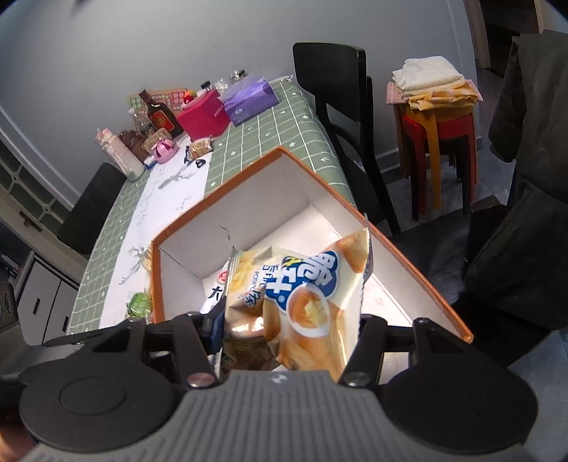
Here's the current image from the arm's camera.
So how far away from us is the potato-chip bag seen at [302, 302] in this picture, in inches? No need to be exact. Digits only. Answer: 4
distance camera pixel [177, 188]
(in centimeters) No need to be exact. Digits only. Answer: 66
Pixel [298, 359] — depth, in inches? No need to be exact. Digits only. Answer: 3
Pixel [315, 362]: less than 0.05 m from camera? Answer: no
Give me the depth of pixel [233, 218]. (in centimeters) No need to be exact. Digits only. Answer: 36
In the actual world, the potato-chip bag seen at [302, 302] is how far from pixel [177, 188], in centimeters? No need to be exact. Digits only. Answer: 66
